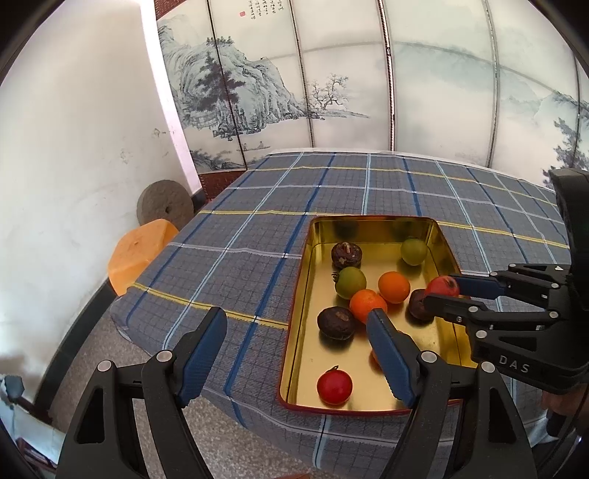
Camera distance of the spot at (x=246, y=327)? It's 248 millimeters away.
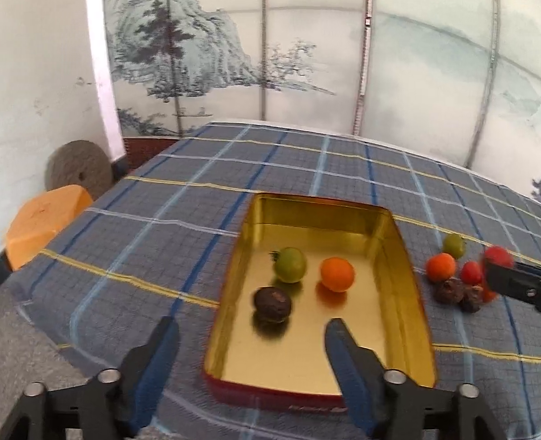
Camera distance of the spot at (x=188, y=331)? It's 233 millimeters away.
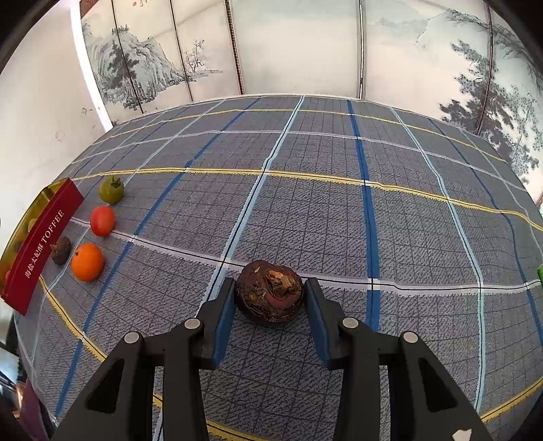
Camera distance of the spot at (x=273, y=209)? It's 178 millimeters away.
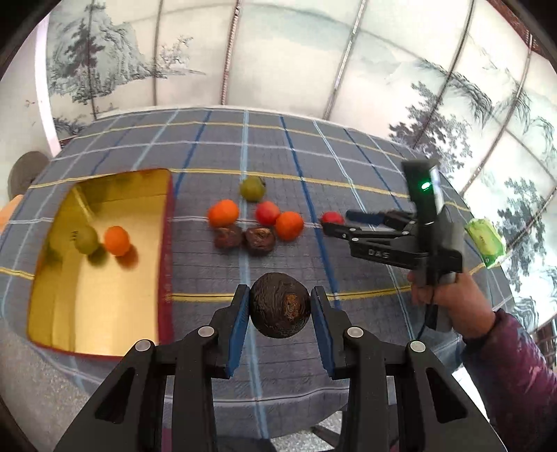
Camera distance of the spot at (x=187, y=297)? It's 205 millimeters away.
